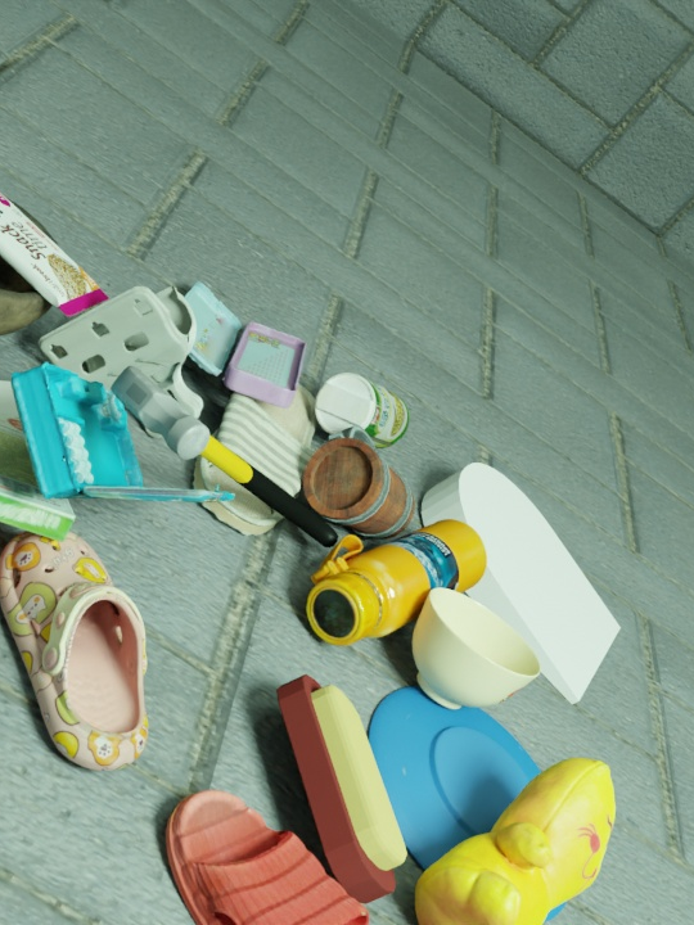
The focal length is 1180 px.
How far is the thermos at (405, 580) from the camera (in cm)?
111.1
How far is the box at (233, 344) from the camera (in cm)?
123.2
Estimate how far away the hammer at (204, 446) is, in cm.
98.2
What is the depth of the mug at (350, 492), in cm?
115.8
